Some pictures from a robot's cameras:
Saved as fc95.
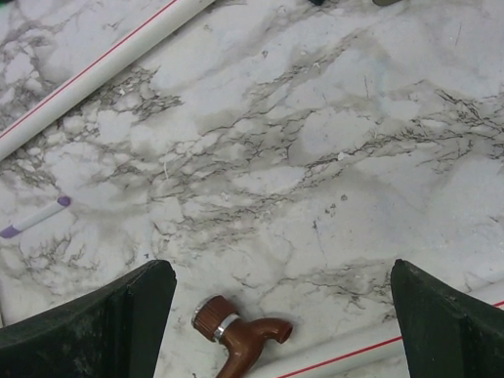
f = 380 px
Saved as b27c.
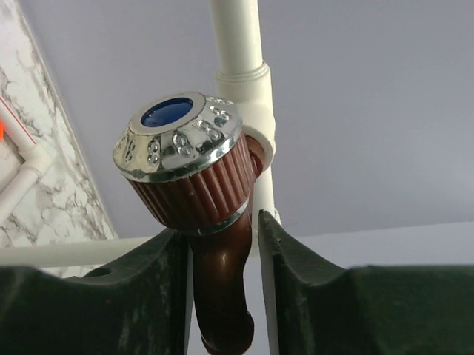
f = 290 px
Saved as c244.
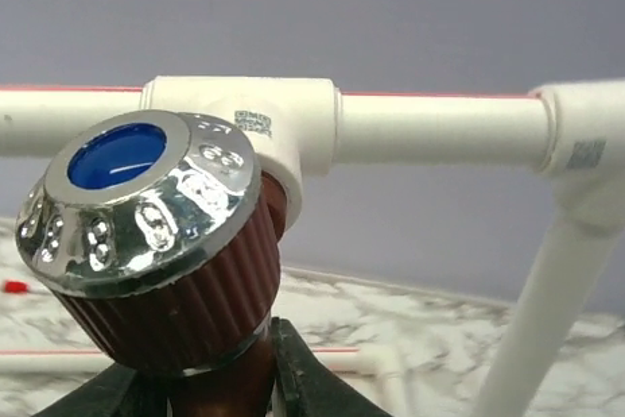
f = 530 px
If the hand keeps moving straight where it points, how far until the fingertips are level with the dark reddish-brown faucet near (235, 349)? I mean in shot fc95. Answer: Ignoring sideways offset, the dark reddish-brown faucet near (235, 349) is ahead of the fingertips along the gripper's pointing direction by 4.7cm.
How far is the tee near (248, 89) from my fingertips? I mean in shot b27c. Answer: Distance from the claw tips to the tee near (248, 89) is estimated at 6.6cm.
